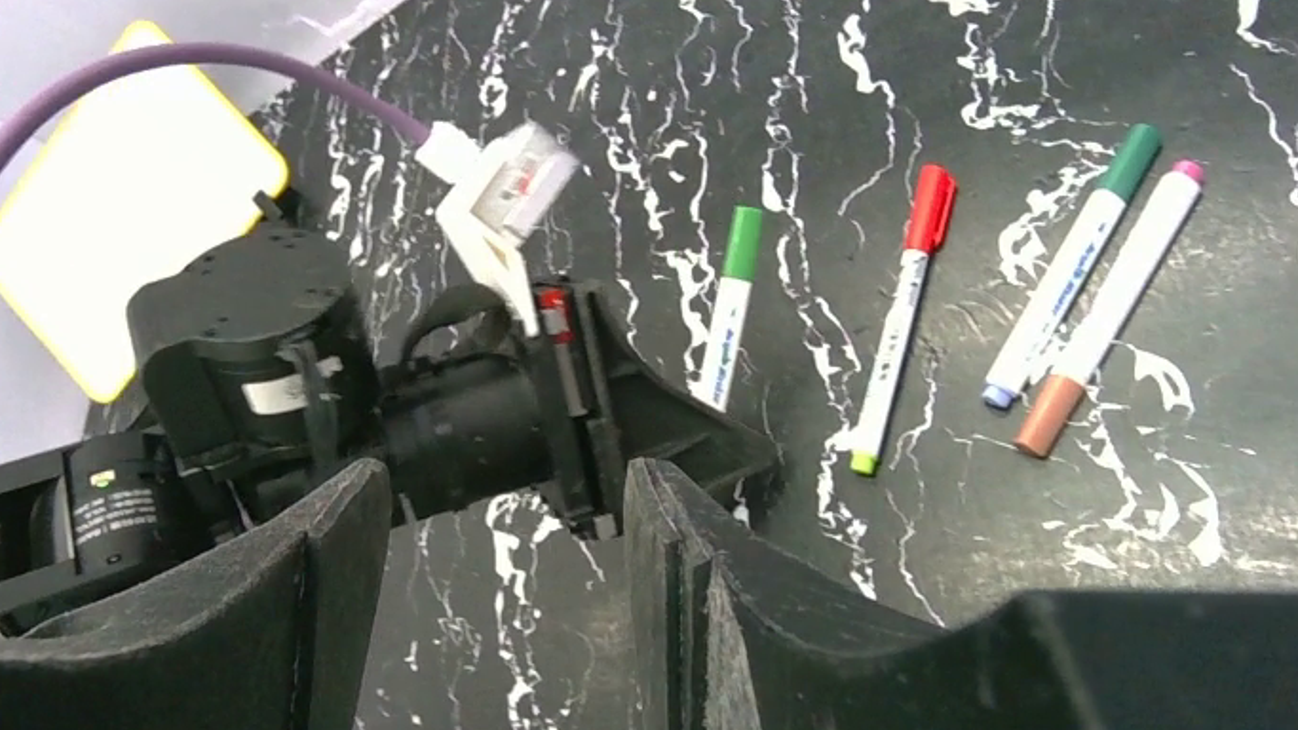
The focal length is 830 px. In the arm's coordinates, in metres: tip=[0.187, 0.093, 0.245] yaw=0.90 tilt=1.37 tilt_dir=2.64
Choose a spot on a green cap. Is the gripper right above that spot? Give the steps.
Green cap: at (1139, 147)
Where the gripper would land: (899, 623)
Error right in the picture ~ 0.124 m
Error up in the picture ~ 0.165 m
Picture right, in the arm's axes = (cos(yaw), sin(yaw)) = (cos(0.90), sin(0.90)) = (0.622, 0.783)
Picture up, in the arm's axes = (-sin(yaw), cos(yaw)) = (-0.783, 0.622)
Move = error right * picture right + error up * picture up = 0.124 * (0.622, 0.783) + 0.165 * (-0.783, 0.622) = (-0.052, 0.200) m
Target = tip + move = (0.187, 0.093) + (-0.052, 0.200) = (0.135, 0.293) m
Distance to move = sqrt((-0.052)**2 + 0.200**2) = 0.207 m
Lined up (within 0.02 m)? 0.207 >= 0.02, so no
